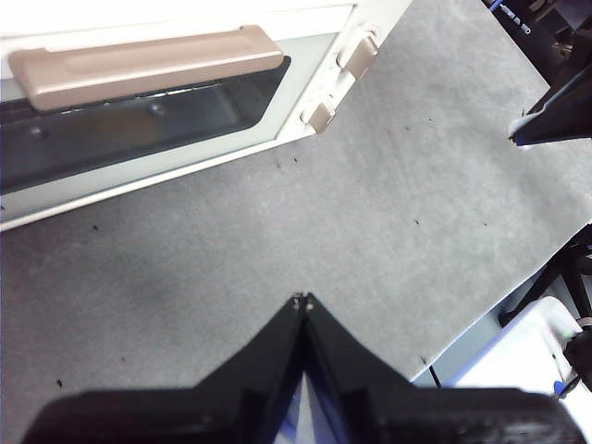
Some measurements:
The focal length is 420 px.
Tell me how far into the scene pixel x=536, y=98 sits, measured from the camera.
781 mm
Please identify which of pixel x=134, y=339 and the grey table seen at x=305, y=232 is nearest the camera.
pixel x=134, y=339
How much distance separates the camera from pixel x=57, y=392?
294 mm
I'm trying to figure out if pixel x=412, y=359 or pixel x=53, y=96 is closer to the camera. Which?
pixel x=53, y=96
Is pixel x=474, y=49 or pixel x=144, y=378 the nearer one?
pixel x=144, y=378
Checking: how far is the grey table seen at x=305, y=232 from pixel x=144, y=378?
201 mm
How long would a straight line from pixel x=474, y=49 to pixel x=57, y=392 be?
806 mm
